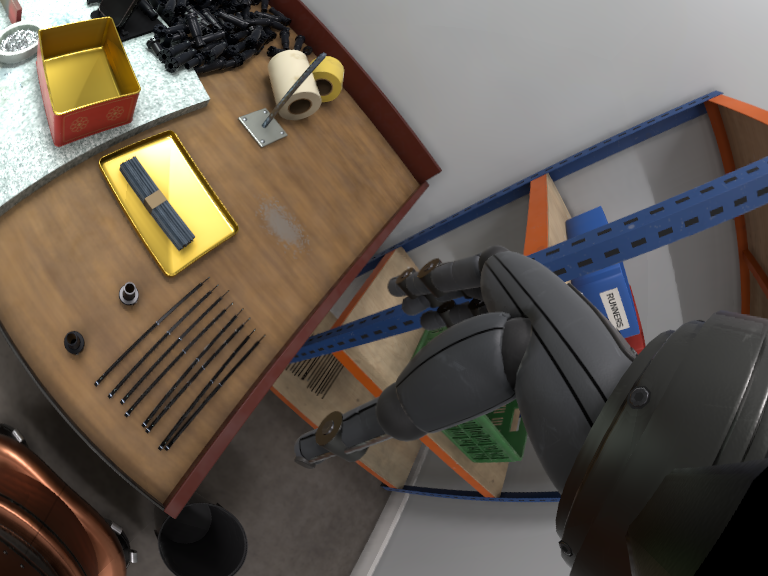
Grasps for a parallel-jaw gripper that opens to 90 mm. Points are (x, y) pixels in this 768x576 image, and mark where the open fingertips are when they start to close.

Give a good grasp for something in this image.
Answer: [[64, 329], [86, 360]]

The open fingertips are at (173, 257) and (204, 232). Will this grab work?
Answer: No

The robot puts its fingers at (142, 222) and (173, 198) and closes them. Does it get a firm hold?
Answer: Yes

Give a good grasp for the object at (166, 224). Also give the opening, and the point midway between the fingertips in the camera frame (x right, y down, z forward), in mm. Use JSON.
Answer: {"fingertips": [[139, 213], [168, 195]], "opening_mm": 47, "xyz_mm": [-284, -103, 339]}

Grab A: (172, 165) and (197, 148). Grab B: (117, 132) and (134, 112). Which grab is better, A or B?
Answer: A

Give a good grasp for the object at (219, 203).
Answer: [[177, 169], [211, 171]]

